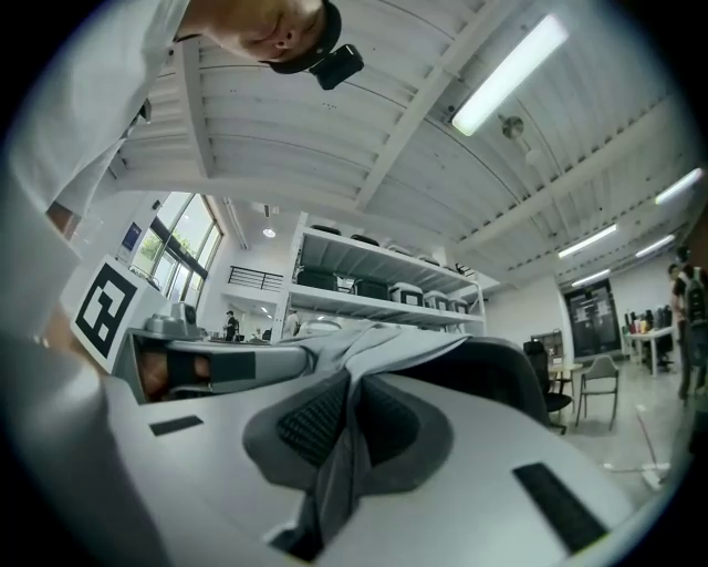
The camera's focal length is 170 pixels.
**Tell me which of the spot at (388, 173) and the spot at (409, 156) sits nearer to the lens.**
spot at (409, 156)

**distance from camera to the spot at (389, 292)? Measure in metres. Digits only.**
1.39

**Can you tell how far the spot at (320, 202) is from the camera? Measure in metres. Digits only.**
1.81

**how far is it the spot at (320, 202) to the spot at (272, 178)
Measure in metres. Digits only.**
0.67

**Find the depth of the spot at (447, 320). Measure in metres. Digits only.**
1.57

**Let me know the depth of the spot at (331, 148). Measure in metres. Digits only.**
1.42

**how far away is the spot at (272, 178) from the camera in this shot
Measure in metres. Digits only.**
1.70

